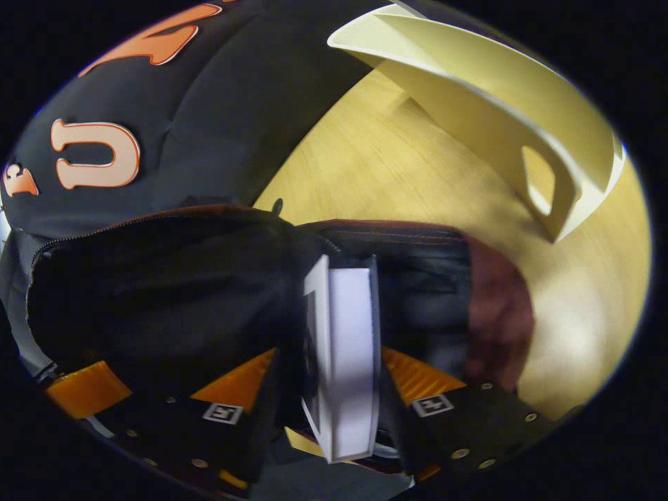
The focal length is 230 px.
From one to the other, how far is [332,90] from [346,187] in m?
0.281

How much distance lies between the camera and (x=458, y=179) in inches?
7.97

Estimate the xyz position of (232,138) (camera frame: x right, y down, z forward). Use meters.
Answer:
(-0.208, -0.272, 0.381)

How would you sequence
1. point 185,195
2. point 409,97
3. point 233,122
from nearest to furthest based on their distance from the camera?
point 409,97 → point 233,122 → point 185,195

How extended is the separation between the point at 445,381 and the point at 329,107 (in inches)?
21.55

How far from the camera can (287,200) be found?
0.467 m

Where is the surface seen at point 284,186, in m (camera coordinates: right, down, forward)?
(-0.113, -0.168, 0.492)

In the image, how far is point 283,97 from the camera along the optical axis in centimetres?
33.5

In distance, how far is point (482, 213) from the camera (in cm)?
17.9

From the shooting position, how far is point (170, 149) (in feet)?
1.077

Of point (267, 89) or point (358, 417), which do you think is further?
point (267, 89)

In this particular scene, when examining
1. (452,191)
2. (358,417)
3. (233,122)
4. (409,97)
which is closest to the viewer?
(358,417)

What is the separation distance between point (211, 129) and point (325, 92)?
25.2cm

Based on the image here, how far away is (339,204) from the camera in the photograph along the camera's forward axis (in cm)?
34.1

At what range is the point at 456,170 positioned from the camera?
0.204m

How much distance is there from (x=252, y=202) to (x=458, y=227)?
1.834 feet

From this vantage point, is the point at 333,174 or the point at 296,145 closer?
the point at 333,174

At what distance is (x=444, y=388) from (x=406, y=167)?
0.876 ft

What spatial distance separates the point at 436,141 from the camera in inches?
8.83

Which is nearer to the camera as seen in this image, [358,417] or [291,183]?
[358,417]

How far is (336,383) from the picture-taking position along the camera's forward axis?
90 millimetres

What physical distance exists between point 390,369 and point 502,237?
0.533ft

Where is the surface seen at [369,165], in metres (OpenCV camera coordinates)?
(0.054, -0.141, 0.307)
